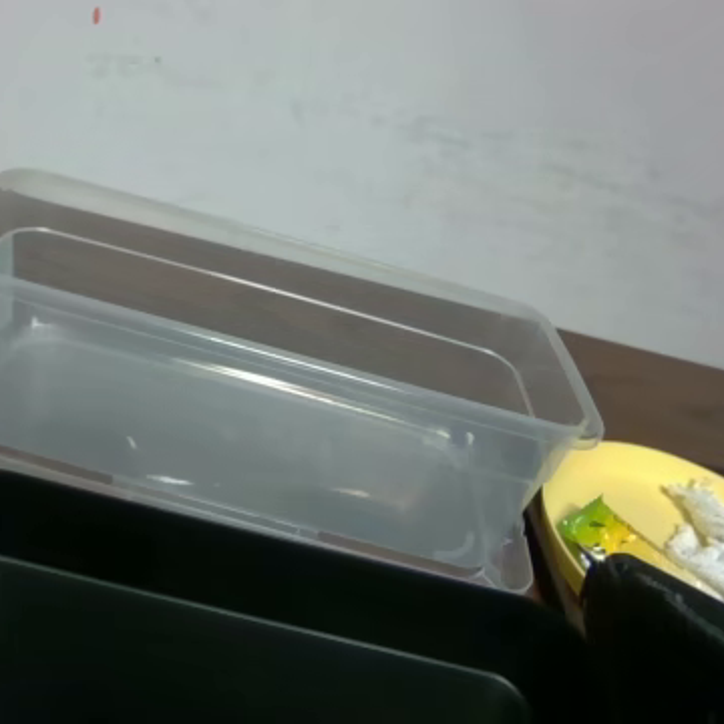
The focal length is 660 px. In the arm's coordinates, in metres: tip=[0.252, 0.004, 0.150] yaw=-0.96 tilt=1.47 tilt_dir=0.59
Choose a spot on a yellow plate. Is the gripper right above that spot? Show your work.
Yellow plate: at (622, 471)
Where the gripper would land: below the image
Offset right in the image ≈ 0.263 m
Offset up in the image ≈ 0.254 m
Image right, in the arm's axes = (cos(yaw), sin(yaw)) = (cos(-0.96), sin(-0.96)) = (0.574, -0.819)
Image up, in the arm's axes = (-sin(yaw), cos(yaw)) = (0.819, 0.574)
Move = offset right × image right + offset up × image up = 0.263 × (0.574, -0.819) + 0.254 × (0.819, 0.574) = (0.359, -0.070) m
Goal = tip + move = (0.252, 0.004) + (0.359, -0.070) = (0.611, -0.066) m
Distance to move = √(0.359² + (-0.070)²) = 0.366 m
Lined up (within 0.02 m)? 0.366 ≥ 0.02, so no
